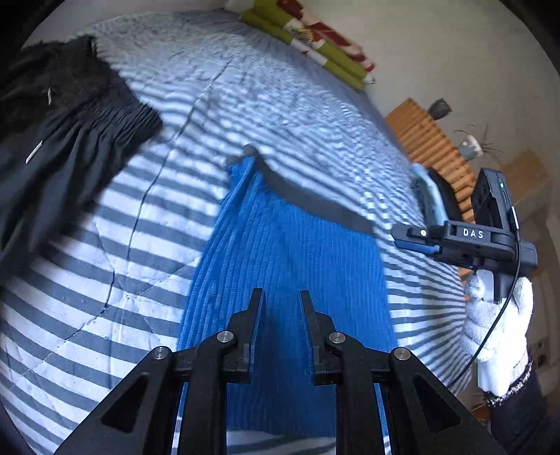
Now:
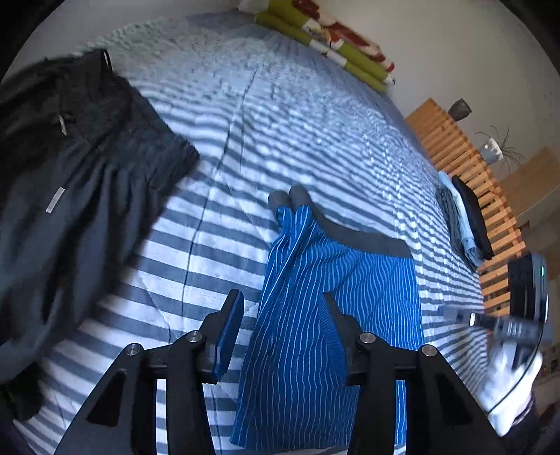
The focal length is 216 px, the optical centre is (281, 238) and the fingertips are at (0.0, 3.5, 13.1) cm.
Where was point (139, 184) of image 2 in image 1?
[105, 141]
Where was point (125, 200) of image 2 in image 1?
[92, 153]
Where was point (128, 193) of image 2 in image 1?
[96, 148]
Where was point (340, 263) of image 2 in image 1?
[293, 224]
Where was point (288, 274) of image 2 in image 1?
[235, 224]
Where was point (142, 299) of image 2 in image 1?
[94, 242]
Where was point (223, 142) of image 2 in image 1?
[187, 113]
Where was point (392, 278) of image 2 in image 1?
[355, 252]
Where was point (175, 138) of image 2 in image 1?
[143, 105]
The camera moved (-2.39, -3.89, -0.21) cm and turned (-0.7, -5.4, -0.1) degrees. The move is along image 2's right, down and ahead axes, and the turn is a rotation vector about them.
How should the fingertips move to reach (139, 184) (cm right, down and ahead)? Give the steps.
In image 1: (105, 141)
Lens distortion: too large to triangulate
Estimated depth ≈ 12.8 cm
Right of the camera ≈ -10.3 cm
Down from the camera ≈ -3.9 cm
Offset = (right, down, depth) - fingertips = (-10.3, -3.9, 12.8) - (0.0, 3.5, 13.1) = (-10.3, -7.4, -0.3) cm
Would the fingertips close on that exact spot? no
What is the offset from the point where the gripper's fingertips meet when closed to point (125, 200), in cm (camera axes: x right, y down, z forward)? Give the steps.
In image 1: (92, 153)
Lens distortion: too large to triangulate
Estimated depth ≈ 12.0 cm
Right of the camera ≈ -10.8 cm
Down from the camera ≈ -2.6 cm
Offset = (right, down, depth) - fingertips = (-10.8, -2.6, 12.0) - (0.0, 3.5, 13.1) = (-10.8, -6.1, -1.1) cm
Would the fingertips close on that exact spot? no
